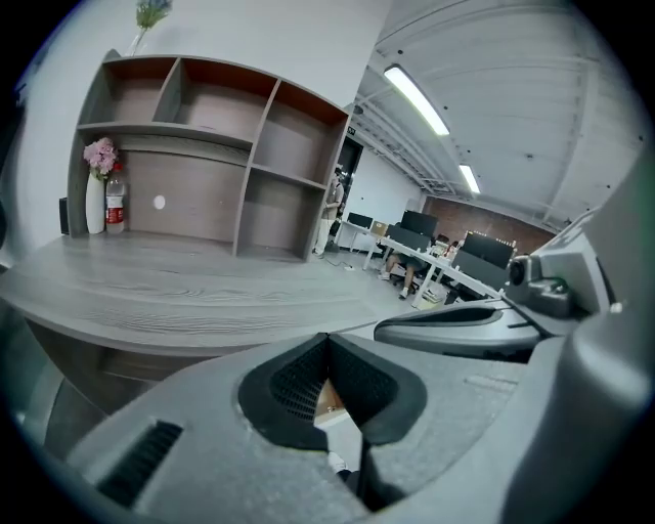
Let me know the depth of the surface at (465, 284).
1.48 m
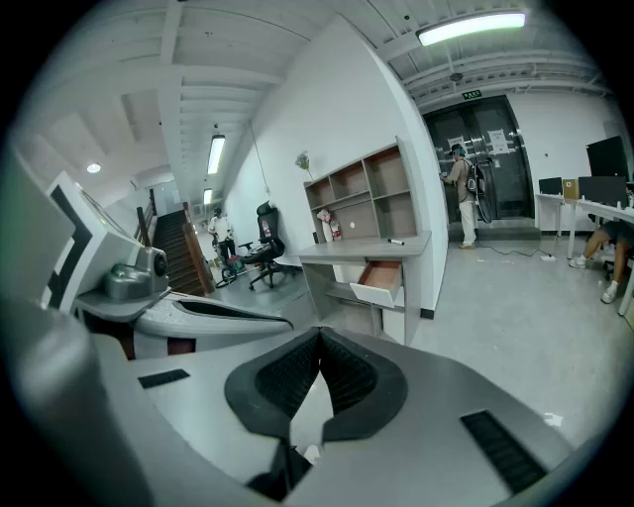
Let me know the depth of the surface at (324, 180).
1.19 m
